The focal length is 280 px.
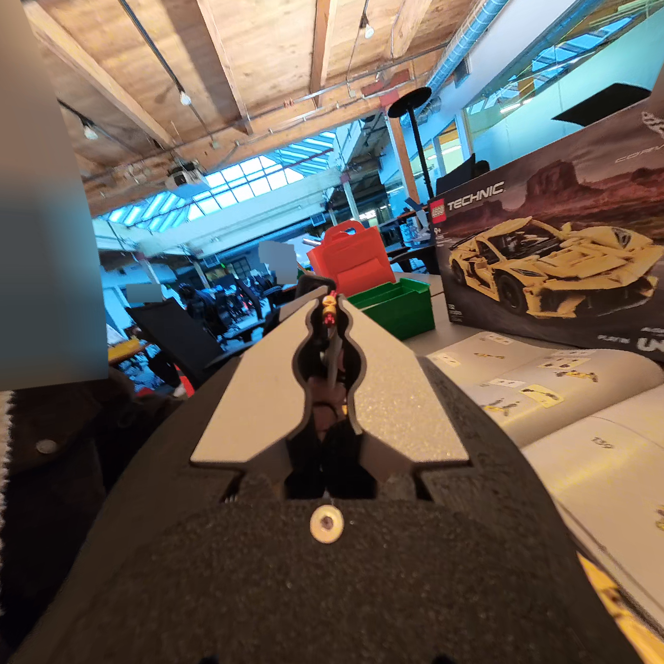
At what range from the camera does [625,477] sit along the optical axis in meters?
0.198

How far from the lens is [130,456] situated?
0.343 metres

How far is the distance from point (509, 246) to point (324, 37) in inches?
171.87

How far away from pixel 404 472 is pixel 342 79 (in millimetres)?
5863

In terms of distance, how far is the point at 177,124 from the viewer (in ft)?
13.402

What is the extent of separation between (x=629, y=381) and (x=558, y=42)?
18.601 ft

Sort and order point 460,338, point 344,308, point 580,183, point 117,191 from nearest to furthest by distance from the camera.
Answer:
point 344,308
point 580,183
point 460,338
point 117,191

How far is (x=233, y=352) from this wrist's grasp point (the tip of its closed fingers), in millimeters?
973

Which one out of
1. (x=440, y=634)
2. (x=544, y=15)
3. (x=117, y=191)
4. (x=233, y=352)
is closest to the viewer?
(x=440, y=634)

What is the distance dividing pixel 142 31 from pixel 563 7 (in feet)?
13.967

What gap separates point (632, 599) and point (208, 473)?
0.807ft

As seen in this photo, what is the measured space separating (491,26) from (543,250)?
211.98 inches

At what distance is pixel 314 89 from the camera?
4.280 meters

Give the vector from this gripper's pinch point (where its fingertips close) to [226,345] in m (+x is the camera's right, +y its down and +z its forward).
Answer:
(-1.580, 0.220, 4.016)

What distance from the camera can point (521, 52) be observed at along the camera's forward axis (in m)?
3.517

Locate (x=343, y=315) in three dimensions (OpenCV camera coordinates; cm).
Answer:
(0.5, -0.7, 12.1)

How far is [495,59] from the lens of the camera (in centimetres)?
384.8

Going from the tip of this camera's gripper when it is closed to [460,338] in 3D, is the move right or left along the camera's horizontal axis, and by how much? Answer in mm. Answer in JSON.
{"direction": "right", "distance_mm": 248}

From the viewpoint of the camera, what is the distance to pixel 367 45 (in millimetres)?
3921

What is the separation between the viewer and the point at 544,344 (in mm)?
418

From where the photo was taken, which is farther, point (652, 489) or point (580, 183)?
point (580, 183)

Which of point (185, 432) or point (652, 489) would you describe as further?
point (652, 489)

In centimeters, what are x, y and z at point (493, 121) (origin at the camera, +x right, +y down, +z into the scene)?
(272.7, -355.7, 470.9)

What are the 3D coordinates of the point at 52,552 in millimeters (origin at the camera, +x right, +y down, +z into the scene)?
(-236, 186, 235)

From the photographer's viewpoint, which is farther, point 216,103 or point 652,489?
point 216,103

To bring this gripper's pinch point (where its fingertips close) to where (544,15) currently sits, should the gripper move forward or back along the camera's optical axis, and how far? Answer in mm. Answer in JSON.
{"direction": "forward", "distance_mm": 2975}

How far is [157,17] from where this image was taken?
2590mm
